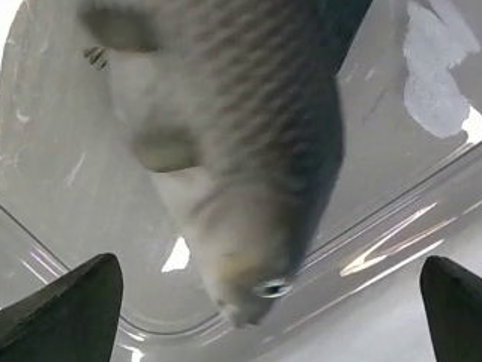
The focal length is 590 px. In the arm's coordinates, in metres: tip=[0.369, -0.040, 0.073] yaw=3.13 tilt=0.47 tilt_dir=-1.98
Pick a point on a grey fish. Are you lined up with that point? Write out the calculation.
Grey fish: at (206, 6)
Where the gripper would land: (271, 258)
Error right in the picture: about -0.014 m
Error up in the picture: about 0.064 m
Picture right, in the arm's axes = (cos(yaw), sin(yaw)) = (cos(3.13), sin(3.13)) = (-1.000, 0.012)
Picture up, in the arm's axes = (-sin(yaw), cos(yaw)) = (-0.012, -1.000)
Move = error right * picture right + error up * picture up = -0.014 * (-1.000, 0.012) + 0.064 * (-0.012, -1.000) = (0.013, -0.064) m
New position = tip + move = (0.369, -0.040) + (0.013, -0.064) = (0.382, -0.104) m
Length of the move = sqrt(0.013^2 + (-0.064)^2) = 0.065 m
Lined up (within 0.02 m)? 0.065 >= 0.02, so no
